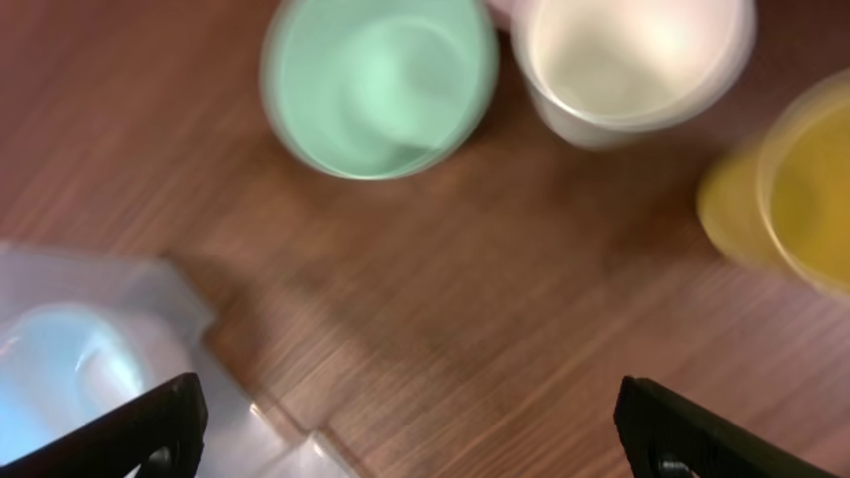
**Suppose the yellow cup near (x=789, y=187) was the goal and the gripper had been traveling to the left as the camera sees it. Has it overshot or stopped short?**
overshot

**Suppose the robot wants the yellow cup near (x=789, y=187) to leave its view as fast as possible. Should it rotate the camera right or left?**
left

